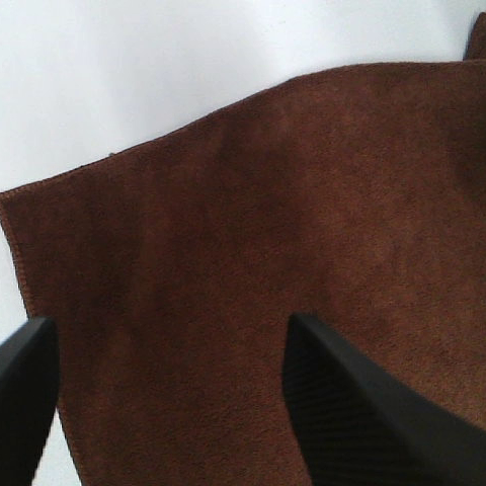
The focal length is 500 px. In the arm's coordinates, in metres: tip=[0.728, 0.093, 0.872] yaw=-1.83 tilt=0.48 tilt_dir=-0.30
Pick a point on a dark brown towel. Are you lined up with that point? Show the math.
Dark brown towel: at (332, 194)
Spot straight below the gripper: (157, 313)
Gap right in the picture ≈ 0.096 m
Gap up in the picture ≈ 0.067 m
Picture right, in the arm's axes = (cos(yaw), sin(yaw)) = (cos(-1.83), sin(-1.83)) = (-0.256, -0.967)
Picture up, in the arm's axes = (-sin(yaw), cos(yaw)) = (0.967, -0.256)
Move = gap right × picture right + gap up × picture up = 0.096 × (-0.256, -0.967) + 0.067 × (0.967, -0.256) = (0.040, -0.110) m
New position = tip + move = (0.728, 0.093) + (0.040, -0.110) = (0.768, -0.017) m
Distance to move = √(0.040² + (-0.110)²) = 0.117 m
Lined up (within 0.02 m)? 0.117 ≥ 0.02, so no
